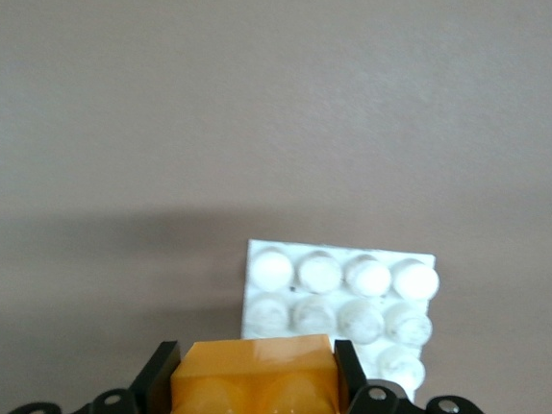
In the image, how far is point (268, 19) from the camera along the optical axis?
23.9cm

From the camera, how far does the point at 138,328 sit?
0.259 metres

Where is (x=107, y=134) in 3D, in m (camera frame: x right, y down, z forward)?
(-0.110, -0.047, 0.245)

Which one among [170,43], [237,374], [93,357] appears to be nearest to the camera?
[237,374]

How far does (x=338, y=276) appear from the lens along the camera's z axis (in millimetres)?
237

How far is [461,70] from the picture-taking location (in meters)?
0.245

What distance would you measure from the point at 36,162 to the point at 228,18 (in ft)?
0.514

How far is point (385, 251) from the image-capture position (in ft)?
0.843

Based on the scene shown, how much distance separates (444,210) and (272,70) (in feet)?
0.492

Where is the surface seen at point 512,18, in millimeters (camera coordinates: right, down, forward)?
(155, -123, 243)

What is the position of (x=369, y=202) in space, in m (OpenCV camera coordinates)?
(0.064, -0.003, 0.253)

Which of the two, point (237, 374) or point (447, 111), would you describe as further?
point (447, 111)

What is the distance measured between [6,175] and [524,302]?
14.52 inches

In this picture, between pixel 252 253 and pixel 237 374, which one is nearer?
pixel 237 374

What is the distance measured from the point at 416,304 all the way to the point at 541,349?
0.347 ft

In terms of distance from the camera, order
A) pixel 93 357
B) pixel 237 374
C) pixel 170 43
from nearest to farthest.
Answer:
pixel 237 374 < pixel 170 43 < pixel 93 357

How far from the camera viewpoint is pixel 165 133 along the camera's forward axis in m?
0.246

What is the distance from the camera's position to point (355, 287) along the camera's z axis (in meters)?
0.238

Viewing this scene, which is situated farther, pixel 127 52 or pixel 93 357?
pixel 93 357

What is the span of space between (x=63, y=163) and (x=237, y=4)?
0.501 feet

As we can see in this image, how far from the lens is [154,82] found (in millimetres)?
242

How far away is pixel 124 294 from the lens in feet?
0.840

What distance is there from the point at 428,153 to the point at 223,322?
0.183 m
